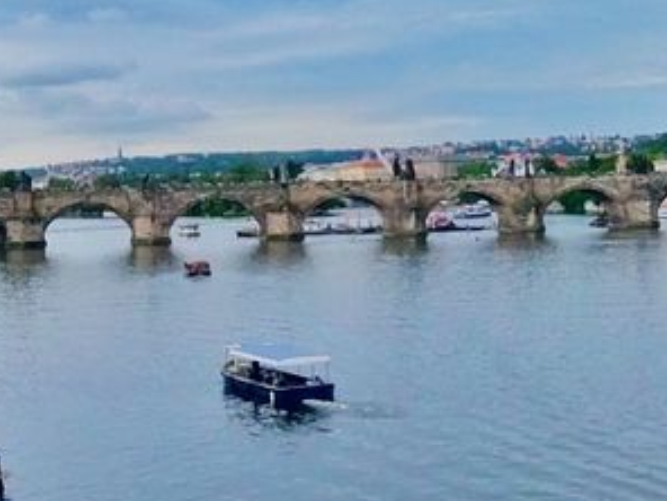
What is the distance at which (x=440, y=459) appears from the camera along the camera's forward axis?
47.7 meters

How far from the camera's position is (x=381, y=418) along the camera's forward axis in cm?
5550

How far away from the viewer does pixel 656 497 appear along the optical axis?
137ft

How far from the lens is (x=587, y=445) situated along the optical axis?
4848 cm

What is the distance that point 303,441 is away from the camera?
171 feet

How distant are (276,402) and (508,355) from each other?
52.6 ft

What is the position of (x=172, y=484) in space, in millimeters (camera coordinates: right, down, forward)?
(-4962, 7159, 45838)

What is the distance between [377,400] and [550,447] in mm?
12162

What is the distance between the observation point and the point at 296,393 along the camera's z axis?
190ft

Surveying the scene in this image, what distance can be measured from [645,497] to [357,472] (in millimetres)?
9391

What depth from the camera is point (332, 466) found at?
4792 cm

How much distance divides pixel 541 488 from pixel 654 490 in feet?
10.3

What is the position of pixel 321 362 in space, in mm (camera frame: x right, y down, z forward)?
(-518, 4536, 60778)

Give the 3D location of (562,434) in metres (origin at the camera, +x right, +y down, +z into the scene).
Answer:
(7.66, 6.15, 50.49)

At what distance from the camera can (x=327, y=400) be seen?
192 feet

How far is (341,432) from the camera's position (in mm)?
53423
